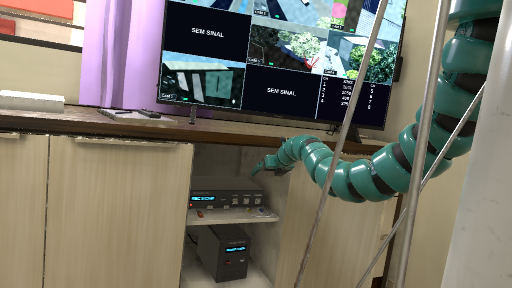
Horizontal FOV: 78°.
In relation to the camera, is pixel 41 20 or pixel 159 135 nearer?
pixel 159 135

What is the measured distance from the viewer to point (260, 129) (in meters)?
1.479

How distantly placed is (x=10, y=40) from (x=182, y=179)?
0.976 meters

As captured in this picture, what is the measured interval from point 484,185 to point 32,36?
16.132 feet

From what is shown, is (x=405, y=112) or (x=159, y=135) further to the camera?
(x=405, y=112)

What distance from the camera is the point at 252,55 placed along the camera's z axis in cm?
135.4

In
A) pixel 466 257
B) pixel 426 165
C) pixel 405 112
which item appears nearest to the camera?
pixel 466 257

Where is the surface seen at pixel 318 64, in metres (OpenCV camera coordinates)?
(0.281, -0.357, 1.410)

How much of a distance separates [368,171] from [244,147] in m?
1.158

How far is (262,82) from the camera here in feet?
4.524

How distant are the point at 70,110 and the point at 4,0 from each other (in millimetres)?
3595

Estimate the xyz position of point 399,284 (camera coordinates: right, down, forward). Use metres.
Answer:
(0.087, 0.085, 0.190)

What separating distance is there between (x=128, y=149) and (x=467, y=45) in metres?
0.926

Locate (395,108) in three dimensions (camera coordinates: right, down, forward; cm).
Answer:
(73.8, -18.8, 165.9)

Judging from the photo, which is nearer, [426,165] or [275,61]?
[426,165]

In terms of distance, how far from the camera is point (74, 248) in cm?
100.2

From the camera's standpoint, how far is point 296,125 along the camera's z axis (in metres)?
1.940

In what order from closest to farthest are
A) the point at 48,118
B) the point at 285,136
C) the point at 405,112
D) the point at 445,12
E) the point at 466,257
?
the point at 445,12
the point at 466,257
the point at 48,118
the point at 285,136
the point at 405,112

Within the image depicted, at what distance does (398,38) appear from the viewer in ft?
4.775

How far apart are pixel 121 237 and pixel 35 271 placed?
25.6 cm

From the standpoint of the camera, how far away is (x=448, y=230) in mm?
1362

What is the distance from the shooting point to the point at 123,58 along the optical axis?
139.1 cm

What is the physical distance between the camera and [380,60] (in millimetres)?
1457
